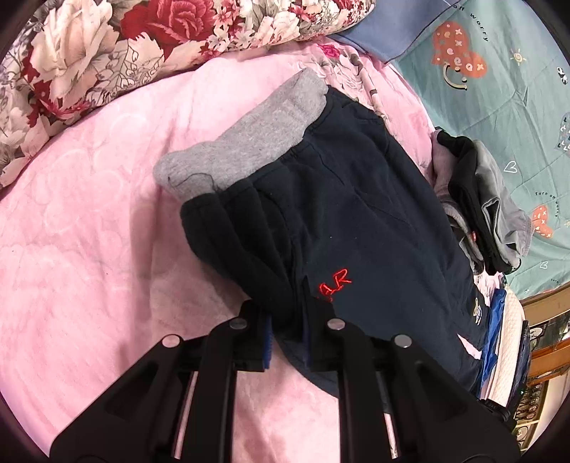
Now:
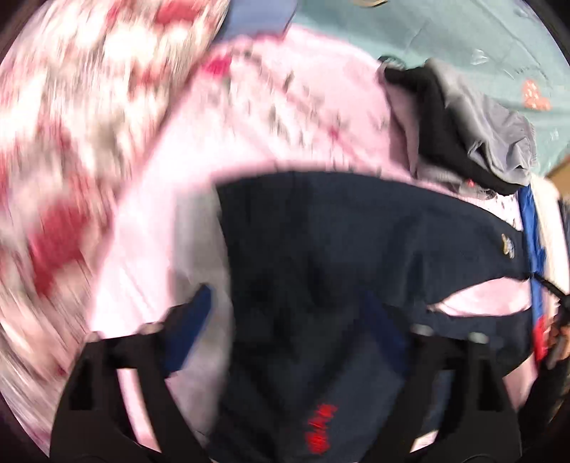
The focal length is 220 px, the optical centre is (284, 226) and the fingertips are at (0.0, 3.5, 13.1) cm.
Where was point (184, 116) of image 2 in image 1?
[294, 56]
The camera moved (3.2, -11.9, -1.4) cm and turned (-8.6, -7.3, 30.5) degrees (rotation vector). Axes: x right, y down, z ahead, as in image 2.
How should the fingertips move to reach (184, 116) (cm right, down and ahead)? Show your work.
In image 1: (294, 56)
Lens distortion: too large to triangulate
Estimated depth ~ 22.2 cm
Right of the camera ~ -12.2 cm
Down from the camera ~ -13.3 cm
From the fingertips = (right, down, depth) - fingertips = (-12.2, -13.3, 22.2) - (0.0, 3.5, 13.1) = (-12.2, -16.8, 9.1) cm
Between the fingers? no
